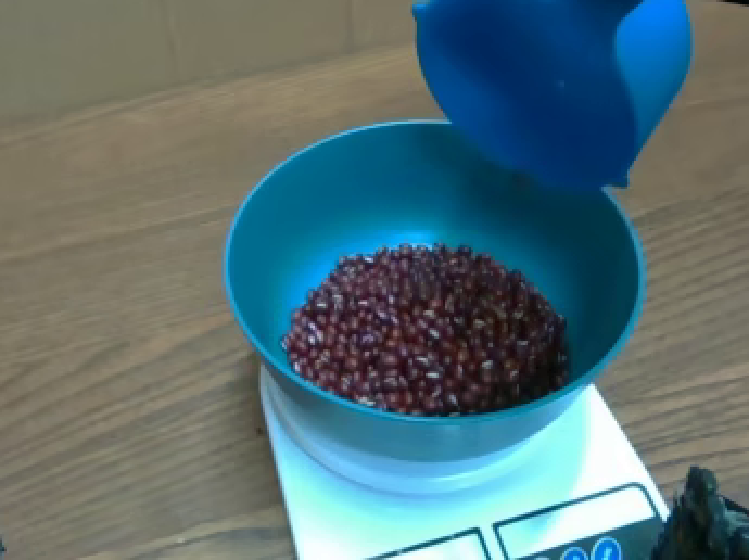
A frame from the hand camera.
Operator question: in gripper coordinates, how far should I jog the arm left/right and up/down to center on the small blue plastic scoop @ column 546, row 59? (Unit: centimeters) 6.5 cm to the right and 3.6 cm up
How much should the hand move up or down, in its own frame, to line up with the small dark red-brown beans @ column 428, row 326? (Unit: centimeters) 8.7 cm down
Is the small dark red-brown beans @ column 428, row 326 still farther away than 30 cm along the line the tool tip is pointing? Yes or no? no
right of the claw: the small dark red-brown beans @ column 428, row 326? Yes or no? yes
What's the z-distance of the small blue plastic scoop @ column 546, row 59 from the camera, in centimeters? ~22.1 cm
